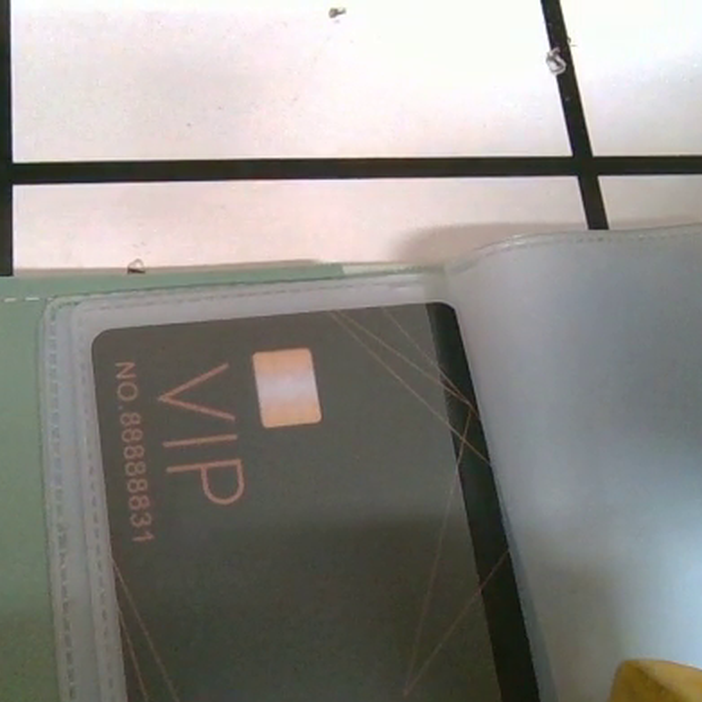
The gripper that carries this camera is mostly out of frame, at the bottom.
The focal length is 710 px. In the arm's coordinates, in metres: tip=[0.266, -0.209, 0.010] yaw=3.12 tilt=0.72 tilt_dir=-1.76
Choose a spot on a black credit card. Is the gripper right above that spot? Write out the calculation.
Black credit card: at (329, 681)
Where the gripper would land: (287, 693)
Gap right in the image ~ 0.005 m
Gap up in the image ~ 0.002 m
Image right, in the arm's axes = (cos(yaw), sin(yaw)) = (cos(3.12), sin(3.12)) = (-1.000, 0.022)
Image up, in the arm's axes = (-sin(yaw), cos(yaw)) = (-0.022, -1.000)
Move = gap right * image right + gap up * image up = 0.005 * (-1.000, 0.022) + 0.002 * (-0.022, -1.000) = (-0.005, -0.002) m
Goal = tip + move = (0.266, -0.209) + (-0.005, -0.002) = (0.261, -0.211) m
Length of the move = sqrt((-0.005)**2 + (-0.002)**2) = 0.005 m
Lined up (within 0.02 m)? 0.005 < 0.02, so yes
